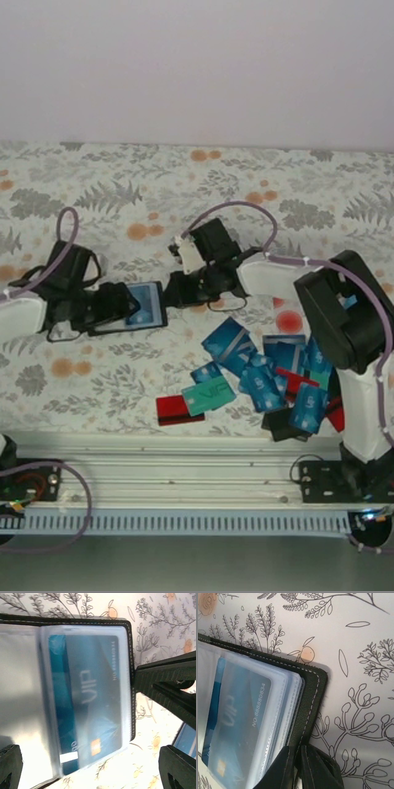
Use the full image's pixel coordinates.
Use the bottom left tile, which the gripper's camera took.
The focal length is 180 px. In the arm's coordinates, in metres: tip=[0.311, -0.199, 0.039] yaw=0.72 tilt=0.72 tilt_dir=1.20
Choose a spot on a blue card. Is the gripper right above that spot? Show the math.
Blue card: pixel (93, 691)
Spot straight below the gripper: (71, 742)
Error right in the picture ≈ 0.018 m
Error up in the picture ≈ 0.031 m
Picture right, in the arm's axes = (cos(yaw), sin(yaw)) = (cos(0.72), sin(0.72)) = (0.752, 0.659)
Picture up, in the arm's axes = (-sin(yaw), cos(yaw)) = (-0.659, 0.752)
Move = error right × picture right + error up × picture up = 0.018 × (0.752, 0.659) + 0.031 × (-0.659, 0.752) = (-0.007, 0.035) m
Target = tip + move = (0.311, -0.199) + (-0.007, 0.035) = (0.304, -0.164) m
Distance to move = √((-0.007)² + 0.035²) = 0.036 m
Lined up (within 0.02 m)? 0.036 ≥ 0.02, so no
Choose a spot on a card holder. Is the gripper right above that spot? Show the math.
Card holder: pixel (24, 674)
Spot straight below the gripper: (71, 742)
Error right in the picture ≈ -0.023 m
Error up in the picture ≈ 0.043 m
Picture right, in the arm's axes = (cos(yaw), sin(yaw)) = (cos(0.72), sin(0.72)) = (0.752, 0.659)
Picture up, in the arm's axes = (-sin(yaw), cos(yaw)) = (-0.659, 0.752)
Move = error right × picture right + error up × picture up = -0.023 × (0.752, 0.659) + 0.043 × (-0.659, 0.752) = (-0.046, 0.017) m
Target = tip + move = (0.311, -0.199) + (-0.046, 0.017) = (0.265, -0.182) m
Distance to move = √((-0.046)² + 0.017²) = 0.049 m
Lined up (within 0.02 m)? 0.049 ≥ 0.02, so no
